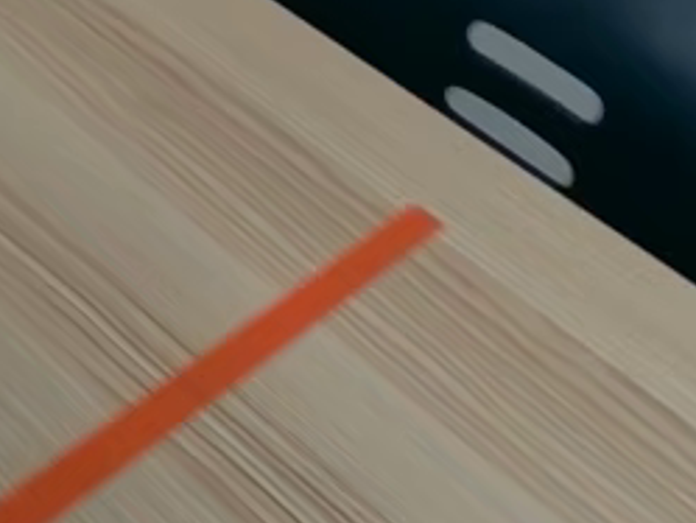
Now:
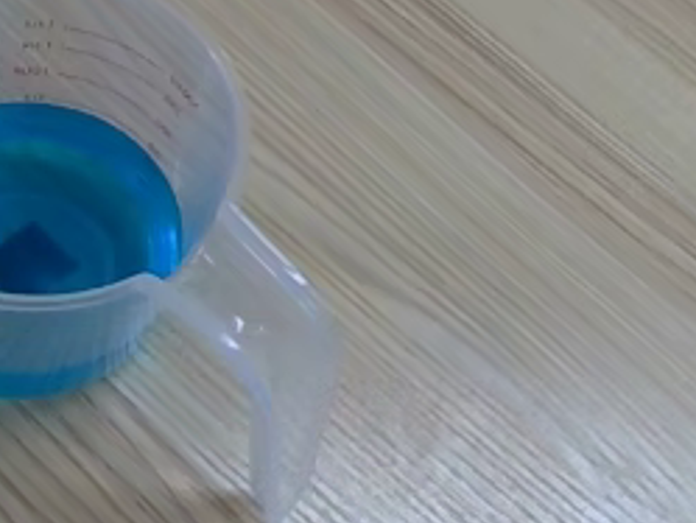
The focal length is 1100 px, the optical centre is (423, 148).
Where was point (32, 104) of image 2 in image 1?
out of view
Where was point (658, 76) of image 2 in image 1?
out of view
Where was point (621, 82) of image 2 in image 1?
out of view
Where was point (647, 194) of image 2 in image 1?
out of view
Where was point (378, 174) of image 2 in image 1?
out of view
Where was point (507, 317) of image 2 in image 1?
out of view
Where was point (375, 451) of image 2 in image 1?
out of view
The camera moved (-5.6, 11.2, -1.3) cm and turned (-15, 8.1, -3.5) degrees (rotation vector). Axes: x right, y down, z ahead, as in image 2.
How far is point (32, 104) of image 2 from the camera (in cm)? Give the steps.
Match in image 1: out of view, so can't triangulate
Depth by eye ≈ 29.6 cm
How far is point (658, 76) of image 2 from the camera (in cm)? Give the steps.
Match in image 1: out of view, so can't triangulate
Depth by eye ≈ 44.8 cm
